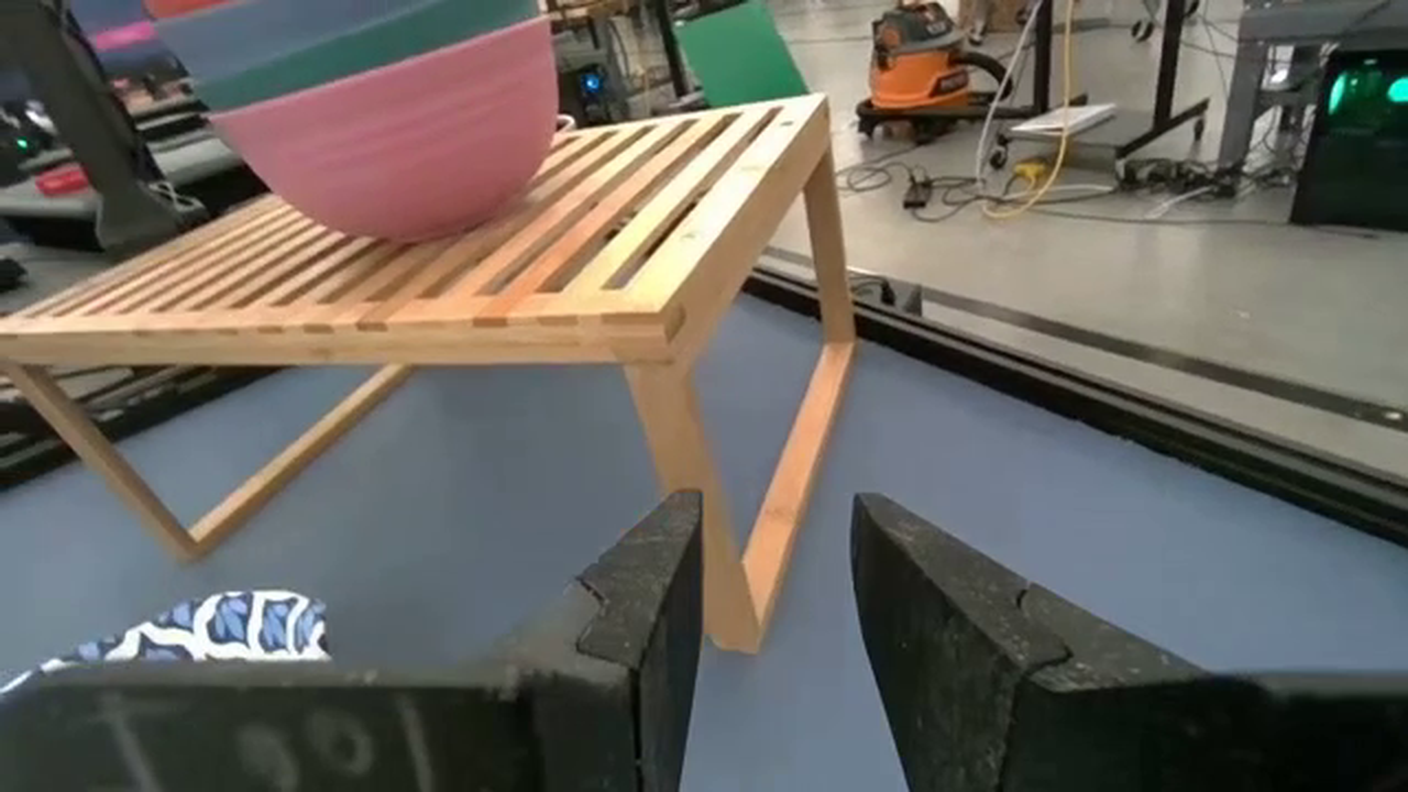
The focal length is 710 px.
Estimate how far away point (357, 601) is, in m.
0.39
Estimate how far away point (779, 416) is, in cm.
45.4
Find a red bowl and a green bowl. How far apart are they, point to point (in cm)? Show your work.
Red bowl: at (399, 150), depth ≈ 27.5 cm
Green bowl: at (223, 95), depth ≈ 26.8 cm
Offset in the image plane ≈ 6.8 cm
Depth offset = 27.5 - 26.8 = 0.7 cm
Straight-line distance = √(offset in the image plane² + depth offset²) = √(6.8² + 0.7²) = 6.8 cm
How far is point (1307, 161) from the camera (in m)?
2.04
